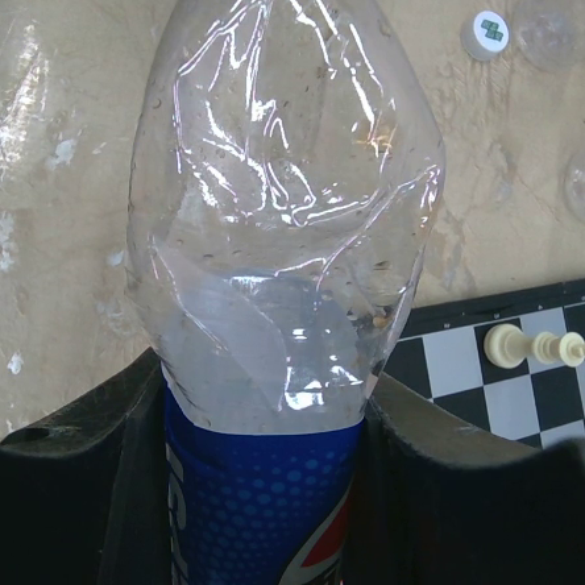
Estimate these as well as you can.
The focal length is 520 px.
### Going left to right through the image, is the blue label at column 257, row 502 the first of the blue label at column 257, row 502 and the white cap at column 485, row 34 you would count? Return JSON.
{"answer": "yes"}

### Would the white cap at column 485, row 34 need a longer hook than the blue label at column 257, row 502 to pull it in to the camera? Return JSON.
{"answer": "yes"}

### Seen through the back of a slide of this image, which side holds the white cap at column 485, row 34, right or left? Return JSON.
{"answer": "left"}

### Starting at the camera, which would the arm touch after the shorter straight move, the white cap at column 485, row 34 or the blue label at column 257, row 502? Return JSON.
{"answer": "the blue label"}

